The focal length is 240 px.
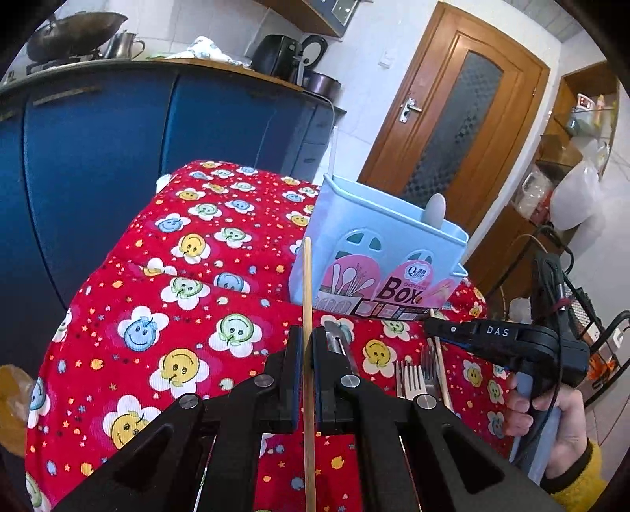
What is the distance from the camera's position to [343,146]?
1.47 meters

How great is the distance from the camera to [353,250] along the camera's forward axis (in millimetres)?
194

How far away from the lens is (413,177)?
1.37 metres

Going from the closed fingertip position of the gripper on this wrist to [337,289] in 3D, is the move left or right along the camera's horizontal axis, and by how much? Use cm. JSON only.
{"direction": "right", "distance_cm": 2.5}

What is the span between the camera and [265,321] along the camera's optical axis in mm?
193

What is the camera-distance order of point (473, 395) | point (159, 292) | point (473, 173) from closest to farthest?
point (159, 292) → point (473, 395) → point (473, 173)

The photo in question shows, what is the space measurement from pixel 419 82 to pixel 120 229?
5.436 ft

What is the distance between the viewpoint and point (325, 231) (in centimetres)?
19.0

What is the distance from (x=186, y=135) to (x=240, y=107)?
0.738ft

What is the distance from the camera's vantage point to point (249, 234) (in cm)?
27.7

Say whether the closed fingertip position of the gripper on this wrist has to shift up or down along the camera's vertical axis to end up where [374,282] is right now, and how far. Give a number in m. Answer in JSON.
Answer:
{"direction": "up", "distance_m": 0.024}

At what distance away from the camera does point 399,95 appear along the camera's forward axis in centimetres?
114.0

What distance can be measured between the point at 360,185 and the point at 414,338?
0.17 meters

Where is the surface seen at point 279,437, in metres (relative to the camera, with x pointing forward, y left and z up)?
(0.127, 0.019, -0.106)

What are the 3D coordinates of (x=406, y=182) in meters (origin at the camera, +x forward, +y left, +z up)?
(1.402, -0.622, 0.561)

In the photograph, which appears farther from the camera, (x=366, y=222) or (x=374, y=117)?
(x=374, y=117)

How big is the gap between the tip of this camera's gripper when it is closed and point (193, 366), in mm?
84

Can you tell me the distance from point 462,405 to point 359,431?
0.21 m

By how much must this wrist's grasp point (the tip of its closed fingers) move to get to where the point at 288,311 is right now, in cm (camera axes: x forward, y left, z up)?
(7.9, 1.8, -0.2)

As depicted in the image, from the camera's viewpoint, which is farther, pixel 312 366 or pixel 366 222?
pixel 366 222

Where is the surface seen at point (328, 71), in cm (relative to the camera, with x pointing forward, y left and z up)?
(123.2, -12.4, 132.8)

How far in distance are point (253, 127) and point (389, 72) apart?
1059mm

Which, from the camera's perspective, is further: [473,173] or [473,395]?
[473,173]

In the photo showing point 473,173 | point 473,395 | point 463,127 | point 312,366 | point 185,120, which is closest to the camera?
point 312,366

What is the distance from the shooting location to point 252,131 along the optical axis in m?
0.78

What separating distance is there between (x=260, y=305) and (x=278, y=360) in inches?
4.41

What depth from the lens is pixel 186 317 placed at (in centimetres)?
16.7
